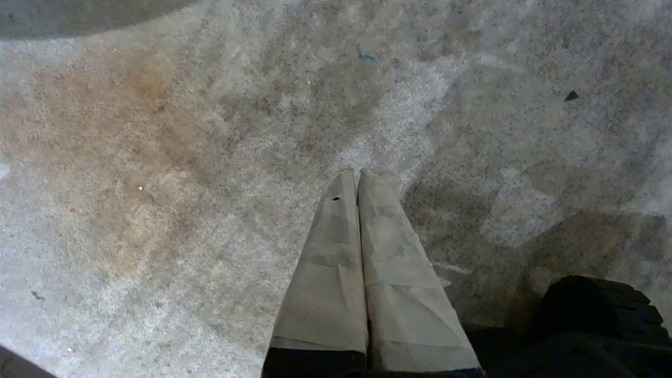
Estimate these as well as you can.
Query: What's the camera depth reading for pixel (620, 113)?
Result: around 46.3 cm
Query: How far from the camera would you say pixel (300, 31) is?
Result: around 43.3 cm
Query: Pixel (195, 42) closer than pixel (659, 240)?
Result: yes
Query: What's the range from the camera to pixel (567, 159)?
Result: around 47.6 cm
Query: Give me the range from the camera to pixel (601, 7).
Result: around 43.5 cm
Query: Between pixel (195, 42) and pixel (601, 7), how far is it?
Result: around 43.7 cm
